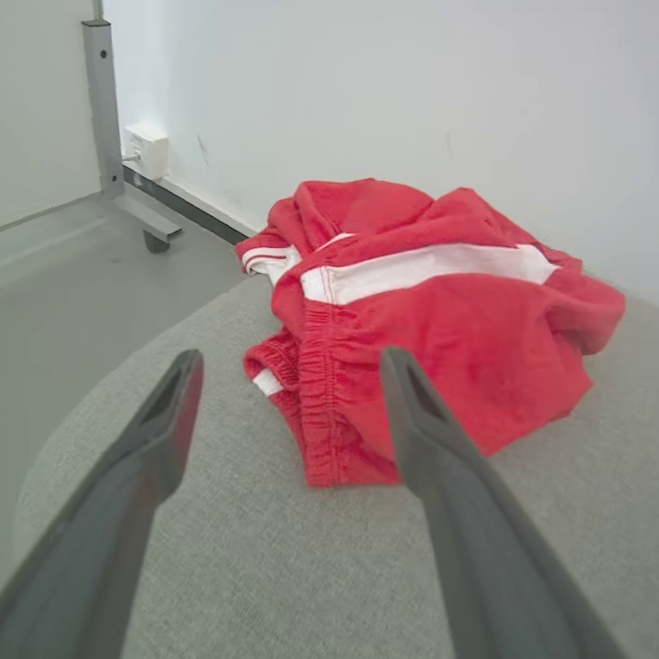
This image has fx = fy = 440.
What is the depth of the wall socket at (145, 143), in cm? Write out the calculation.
Actual span ≈ 10.3 cm
Edge pixels: (145, 124), (145, 177)
Span in pixels = 177 − 124 = 53 px
Depth = focal length × actual span ÷ span in pixels = 440 × 10.3 ÷ 53 = 85.5 cm
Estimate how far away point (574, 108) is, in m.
0.507
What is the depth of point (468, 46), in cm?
53.5
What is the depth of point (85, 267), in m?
0.861
